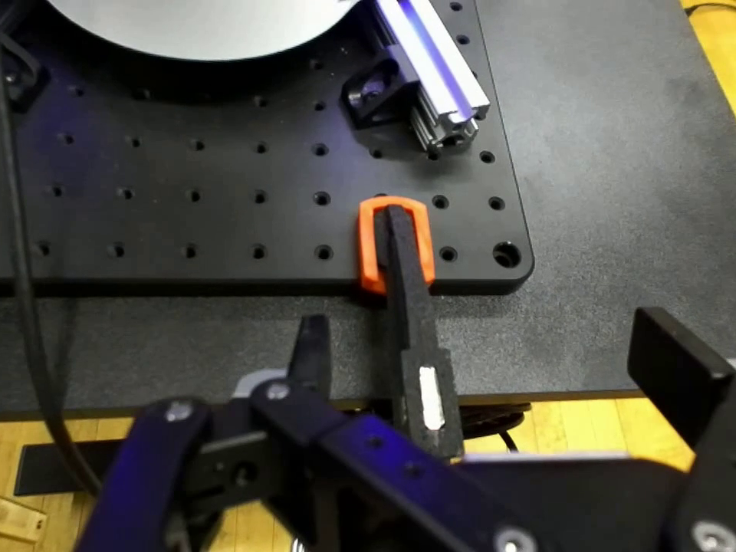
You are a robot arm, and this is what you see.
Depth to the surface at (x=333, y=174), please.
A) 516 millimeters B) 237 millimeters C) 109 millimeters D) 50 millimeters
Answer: B)
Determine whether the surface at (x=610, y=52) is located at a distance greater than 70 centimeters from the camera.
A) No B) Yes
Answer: A)
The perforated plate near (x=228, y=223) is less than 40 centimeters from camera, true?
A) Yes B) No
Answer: A)
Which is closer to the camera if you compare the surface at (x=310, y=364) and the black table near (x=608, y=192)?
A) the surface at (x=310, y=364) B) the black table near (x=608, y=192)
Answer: A)
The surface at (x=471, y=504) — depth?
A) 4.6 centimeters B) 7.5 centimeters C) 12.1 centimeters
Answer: B)
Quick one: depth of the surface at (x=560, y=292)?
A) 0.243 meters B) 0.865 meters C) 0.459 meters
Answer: A)
